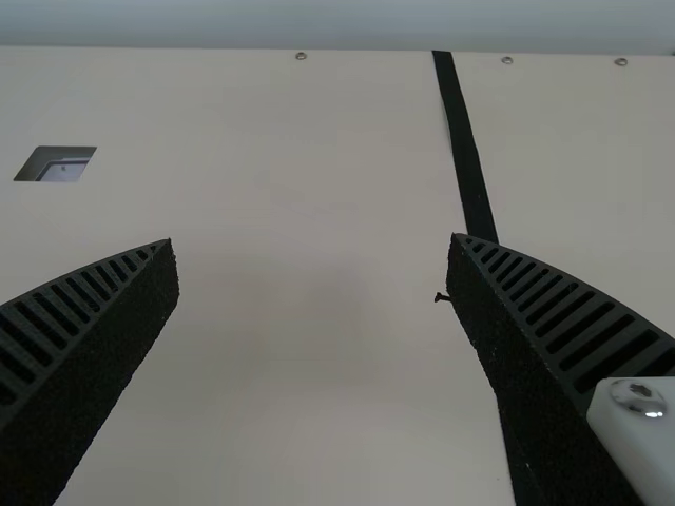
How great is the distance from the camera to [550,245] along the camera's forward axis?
0.339 meters

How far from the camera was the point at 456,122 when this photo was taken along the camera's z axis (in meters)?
0.434

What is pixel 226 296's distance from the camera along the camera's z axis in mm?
306

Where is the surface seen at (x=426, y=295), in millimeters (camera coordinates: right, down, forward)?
(66, 32, 309)

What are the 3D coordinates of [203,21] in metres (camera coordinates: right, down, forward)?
(-0.182, -0.310, 0.551)

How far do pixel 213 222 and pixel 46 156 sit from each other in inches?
7.79

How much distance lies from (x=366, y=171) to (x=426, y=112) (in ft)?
0.383

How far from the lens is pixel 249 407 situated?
0.258 meters

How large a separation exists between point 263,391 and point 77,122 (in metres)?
0.357

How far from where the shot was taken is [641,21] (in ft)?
1.744

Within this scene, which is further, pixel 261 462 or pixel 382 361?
pixel 382 361

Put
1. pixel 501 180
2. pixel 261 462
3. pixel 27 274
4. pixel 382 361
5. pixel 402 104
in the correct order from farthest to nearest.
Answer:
pixel 402 104, pixel 501 180, pixel 27 274, pixel 382 361, pixel 261 462

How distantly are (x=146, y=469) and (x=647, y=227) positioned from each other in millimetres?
422

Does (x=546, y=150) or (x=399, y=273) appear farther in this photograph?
(x=546, y=150)

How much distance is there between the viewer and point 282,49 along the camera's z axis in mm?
572

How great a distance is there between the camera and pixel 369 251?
0.332m

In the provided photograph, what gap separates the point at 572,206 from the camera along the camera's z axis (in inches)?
14.43

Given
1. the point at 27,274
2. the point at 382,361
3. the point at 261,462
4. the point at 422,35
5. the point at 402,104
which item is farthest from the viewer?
the point at 422,35

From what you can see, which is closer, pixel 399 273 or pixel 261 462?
pixel 261 462

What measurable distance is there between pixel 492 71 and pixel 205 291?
0.423 metres

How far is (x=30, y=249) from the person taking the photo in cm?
32.9

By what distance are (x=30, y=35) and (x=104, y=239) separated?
44.1 centimetres

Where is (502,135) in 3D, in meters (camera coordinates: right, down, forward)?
(0.169, -0.120, 0.424)
